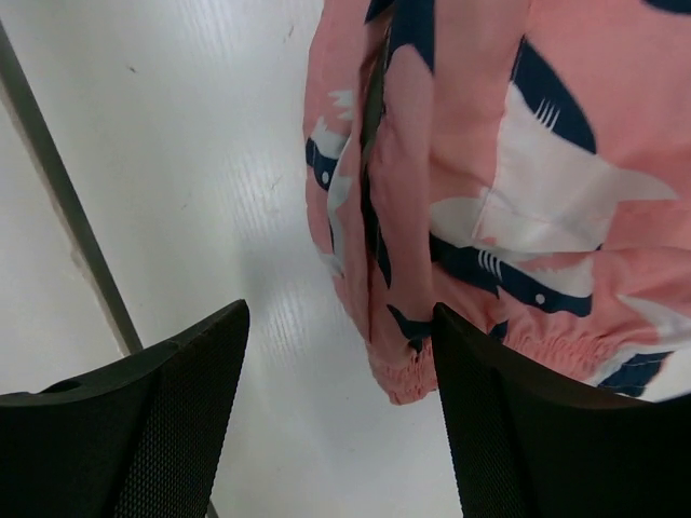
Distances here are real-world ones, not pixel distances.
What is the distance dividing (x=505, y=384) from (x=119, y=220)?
0.214 metres

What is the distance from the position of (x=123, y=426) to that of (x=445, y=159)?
0.374 feet

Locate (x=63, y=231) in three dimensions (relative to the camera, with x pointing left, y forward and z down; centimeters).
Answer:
(15.3, 21.9, -1.3)

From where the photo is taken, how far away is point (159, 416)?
82 mm

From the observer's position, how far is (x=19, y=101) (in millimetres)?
196

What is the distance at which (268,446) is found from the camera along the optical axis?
0.294m

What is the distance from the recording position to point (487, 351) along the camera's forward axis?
98 mm

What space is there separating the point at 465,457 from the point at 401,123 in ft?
0.278

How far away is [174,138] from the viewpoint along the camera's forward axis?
199mm

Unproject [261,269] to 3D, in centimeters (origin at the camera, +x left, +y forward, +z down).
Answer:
(5.0, 22.8, 0.7)

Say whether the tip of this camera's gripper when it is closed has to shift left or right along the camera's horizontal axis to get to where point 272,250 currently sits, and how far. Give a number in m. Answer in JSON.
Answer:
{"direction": "left", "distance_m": 0.037}

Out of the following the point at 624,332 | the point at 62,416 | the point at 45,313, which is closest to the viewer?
the point at 62,416

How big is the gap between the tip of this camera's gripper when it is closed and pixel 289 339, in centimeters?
10.9

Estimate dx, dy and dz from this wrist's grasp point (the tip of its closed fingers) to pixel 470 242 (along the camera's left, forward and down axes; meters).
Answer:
(-0.046, 0.001, -0.024)

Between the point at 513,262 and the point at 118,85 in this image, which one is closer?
the point at 513,262

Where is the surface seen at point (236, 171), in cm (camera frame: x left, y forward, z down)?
(5.7, 20.4, -4.1)

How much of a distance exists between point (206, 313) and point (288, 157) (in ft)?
0.355

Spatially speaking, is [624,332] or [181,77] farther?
[181,77]

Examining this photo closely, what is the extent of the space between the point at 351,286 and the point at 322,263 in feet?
0.267

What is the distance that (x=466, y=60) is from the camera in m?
0.129

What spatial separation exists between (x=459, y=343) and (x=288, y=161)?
0.420 ft

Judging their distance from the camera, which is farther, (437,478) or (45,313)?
(437,478)

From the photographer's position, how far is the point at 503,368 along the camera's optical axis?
0.087 meters

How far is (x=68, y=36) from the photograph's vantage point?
18.2cm

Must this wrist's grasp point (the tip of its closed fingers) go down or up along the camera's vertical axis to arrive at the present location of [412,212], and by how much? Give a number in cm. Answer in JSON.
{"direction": "up", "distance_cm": 3.1}

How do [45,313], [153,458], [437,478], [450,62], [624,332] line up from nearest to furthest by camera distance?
[153,458]
[450,62]
[624,332]
[45,313]
[437,478]

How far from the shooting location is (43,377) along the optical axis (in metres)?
0.270
